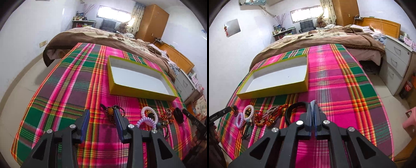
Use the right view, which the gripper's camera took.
In the actual world, the yellow-green box at (273, 90) is how far from the plaid cloth at (338, 90)? ~15.1 cm.
If you measured straight from the point at (351, 67) to the brown blanket at (325, 37) with a ruler, what would you get? ~76.8 cm.
Estimate the distance from the camera to the plaid cloth at (338, 90). ~16.9 cm.
How far does the point at (260, 62) sit from the point at (346, 81)? ~56.1 cm.
Camera-to-yellow-green box at (273, 90) range? ~17.8 cm.
For the point at (346, 81) and the brown blanket at (325, 37), whose distance to the camera is larger? The brown blanket at (325, 37).
